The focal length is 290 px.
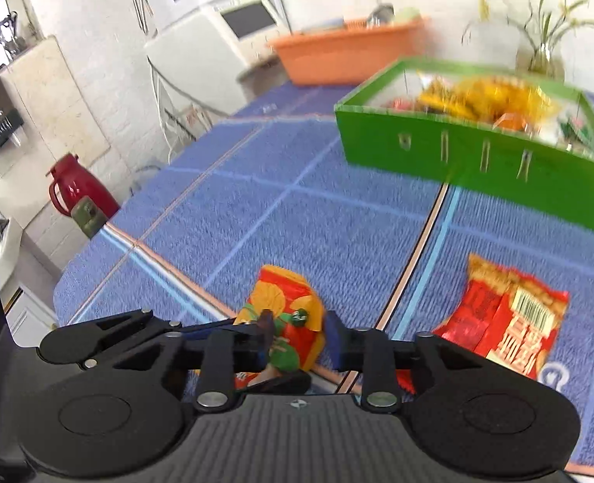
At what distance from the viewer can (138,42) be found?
0.750m

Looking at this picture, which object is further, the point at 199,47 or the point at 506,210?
the point at 199,47

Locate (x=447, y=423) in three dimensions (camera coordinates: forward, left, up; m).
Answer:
(0.044, -0.030, -0.036)

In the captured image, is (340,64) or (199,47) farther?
(199,47)

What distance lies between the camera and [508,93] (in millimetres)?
196

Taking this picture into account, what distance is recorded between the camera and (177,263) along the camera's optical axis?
0.280 meters

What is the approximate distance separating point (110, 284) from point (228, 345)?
300mm

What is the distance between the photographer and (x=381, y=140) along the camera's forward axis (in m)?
0.254

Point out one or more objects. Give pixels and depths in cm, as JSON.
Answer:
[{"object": "packet", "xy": [286, 303], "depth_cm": 14.9}]

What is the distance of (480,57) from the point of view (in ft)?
1.489

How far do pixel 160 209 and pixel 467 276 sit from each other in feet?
1.220

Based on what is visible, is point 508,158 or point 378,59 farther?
point 378,59

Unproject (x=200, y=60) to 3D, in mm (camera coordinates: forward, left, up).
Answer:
(655, 268, 502)

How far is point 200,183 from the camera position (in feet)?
1.249

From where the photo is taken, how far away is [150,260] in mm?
299

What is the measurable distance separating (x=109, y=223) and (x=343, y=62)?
0.496 meters

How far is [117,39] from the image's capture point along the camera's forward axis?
2.246 feet

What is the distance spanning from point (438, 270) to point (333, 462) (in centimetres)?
18.0
